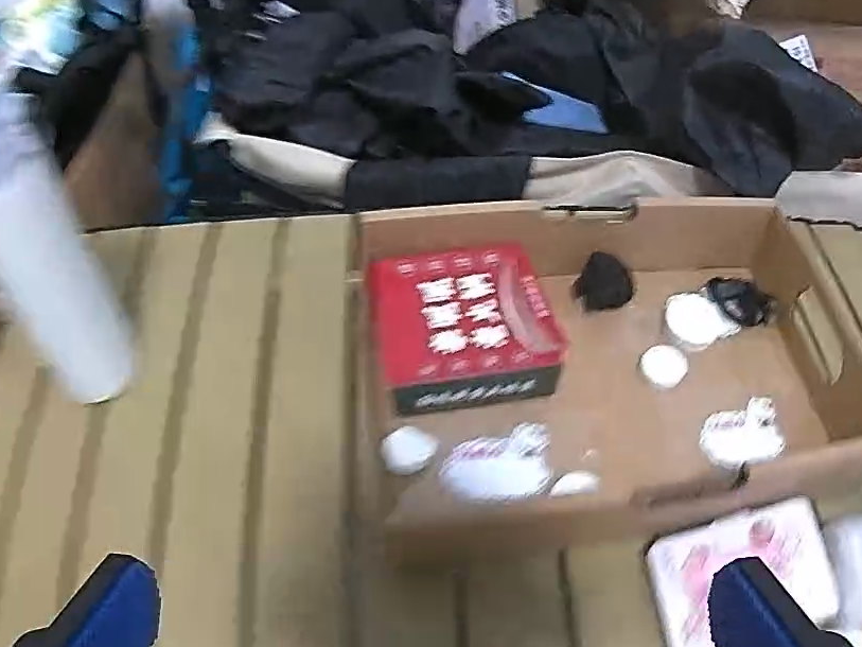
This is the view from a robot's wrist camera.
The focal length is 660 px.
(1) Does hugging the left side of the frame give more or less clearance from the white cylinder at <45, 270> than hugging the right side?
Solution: less
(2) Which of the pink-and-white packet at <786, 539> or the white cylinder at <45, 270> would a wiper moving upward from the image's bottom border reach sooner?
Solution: the pink-and-white packet
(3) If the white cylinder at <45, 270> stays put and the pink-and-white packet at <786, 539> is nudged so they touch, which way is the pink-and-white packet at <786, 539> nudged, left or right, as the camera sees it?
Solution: left
